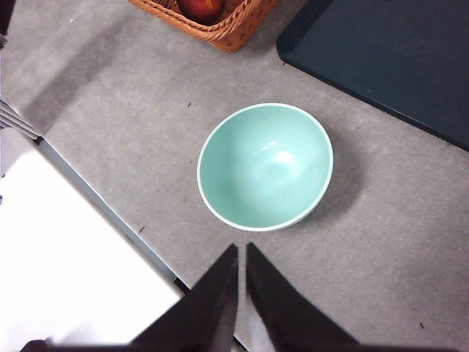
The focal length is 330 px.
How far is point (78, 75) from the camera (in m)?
0.482
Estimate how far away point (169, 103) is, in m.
0.413
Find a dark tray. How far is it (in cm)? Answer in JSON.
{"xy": [396, 54], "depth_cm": 34.2}
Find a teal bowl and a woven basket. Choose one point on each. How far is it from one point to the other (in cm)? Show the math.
Teal bowl: pixel (264, 165), depth: about 33.8 cm
Woven basket: pixel (239, 18), depth: about 34.8 cm
Gap in the image plane: about 15.6 cm
Depth gap = 34.8 - 33.8 = 1.0 cm
Straight-line distance = sqrt(gap in the image plane^2 + depth gap^2) = sqrt(15.6^2 + 1.0^2) = 15.6 cm
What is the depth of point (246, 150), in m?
0.335
